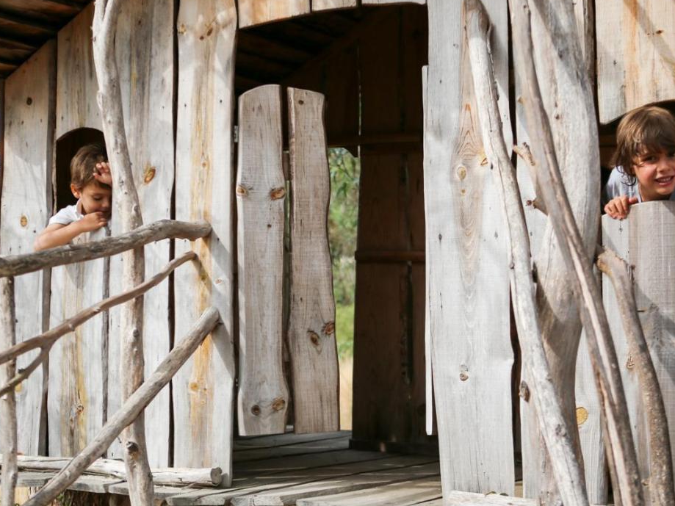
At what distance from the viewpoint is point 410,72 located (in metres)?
7.44

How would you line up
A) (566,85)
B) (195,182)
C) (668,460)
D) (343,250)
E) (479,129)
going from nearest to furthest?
(668,460), (566,85), (479,129), (195,182), (343,250)

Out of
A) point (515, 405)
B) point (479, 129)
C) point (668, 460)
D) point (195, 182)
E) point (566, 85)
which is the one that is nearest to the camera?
point (668, 460)

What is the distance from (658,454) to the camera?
11.0ft

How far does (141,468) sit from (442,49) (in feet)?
8.34

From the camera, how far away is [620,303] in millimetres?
3545

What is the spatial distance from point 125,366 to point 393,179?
297 centimetres

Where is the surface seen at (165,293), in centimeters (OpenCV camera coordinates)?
(-96, 23, 568)

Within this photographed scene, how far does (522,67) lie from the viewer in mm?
3815

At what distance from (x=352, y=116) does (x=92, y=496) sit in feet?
10.9

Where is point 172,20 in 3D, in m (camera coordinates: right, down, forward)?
(-0.94, -1.33, 5.80)

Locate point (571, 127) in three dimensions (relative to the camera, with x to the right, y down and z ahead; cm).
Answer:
(94, -51, 403)

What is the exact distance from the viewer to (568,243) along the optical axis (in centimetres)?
357

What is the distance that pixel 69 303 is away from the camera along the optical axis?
6.18 metres

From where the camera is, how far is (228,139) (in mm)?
5514

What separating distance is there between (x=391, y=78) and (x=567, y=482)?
15.0 feet

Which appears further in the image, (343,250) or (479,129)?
(343,250)

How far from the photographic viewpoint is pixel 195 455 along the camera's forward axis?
18.0 feet

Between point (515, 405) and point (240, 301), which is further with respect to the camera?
point (515, 405)

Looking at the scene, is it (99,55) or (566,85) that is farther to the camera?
(99,55)

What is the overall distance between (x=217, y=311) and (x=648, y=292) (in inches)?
89.9

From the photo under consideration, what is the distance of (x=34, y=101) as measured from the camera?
650 centimetres

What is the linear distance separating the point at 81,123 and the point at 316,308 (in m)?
1.97
